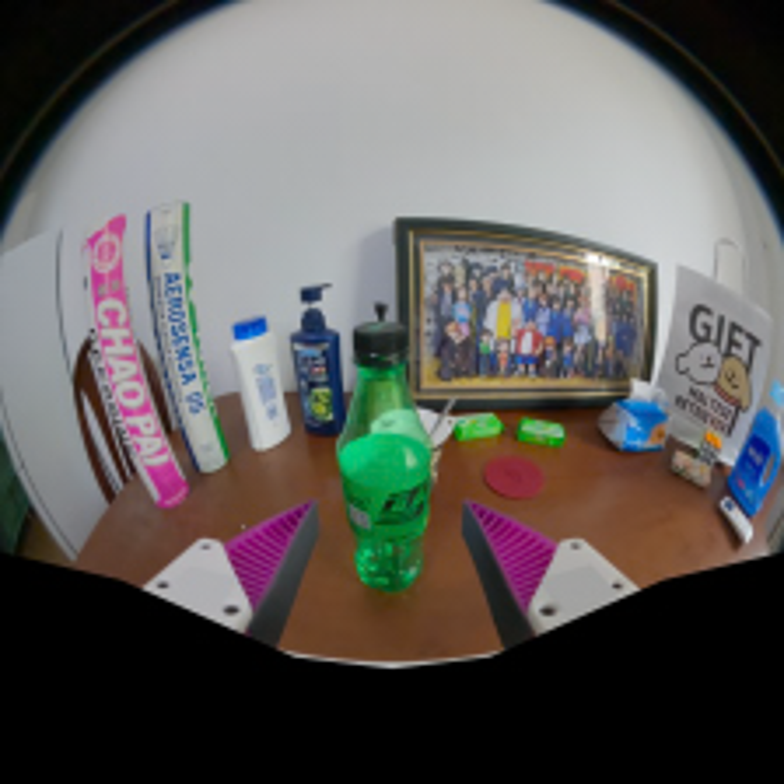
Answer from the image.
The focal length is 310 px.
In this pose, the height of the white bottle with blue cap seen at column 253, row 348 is 199 millimetres.
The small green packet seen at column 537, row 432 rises 24 millimetres from the table.
